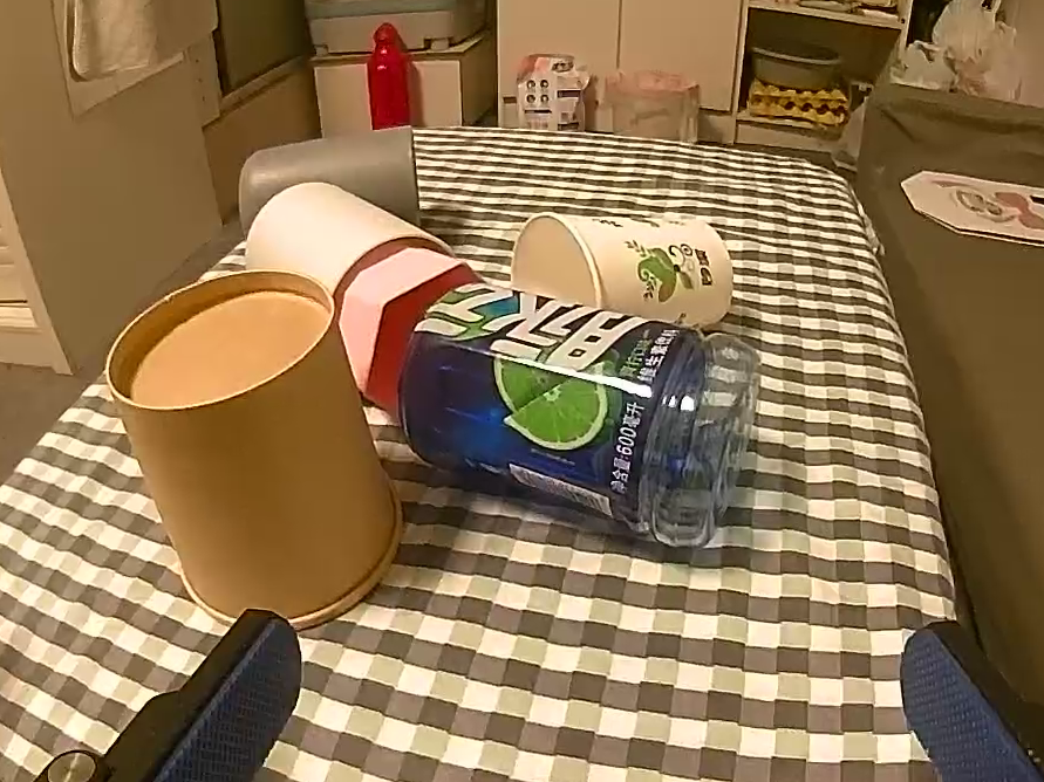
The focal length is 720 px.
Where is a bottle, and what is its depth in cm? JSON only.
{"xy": [614, 413], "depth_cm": 20.8}
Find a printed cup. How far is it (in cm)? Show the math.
Pixel: (666, 271)
Edge pixels: (516, 241), (732, 279)
Size in the image = sqrt((732 - 516)^2 + (279 - 241)^2) = 219 px
Real size: about 9.6 cm
Depth = focal length * real size / size in the image = 720 * 9.6 / 219 = 31.6 cm
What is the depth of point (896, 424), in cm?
29.4
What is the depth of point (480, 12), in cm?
188.6
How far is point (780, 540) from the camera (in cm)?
24.1
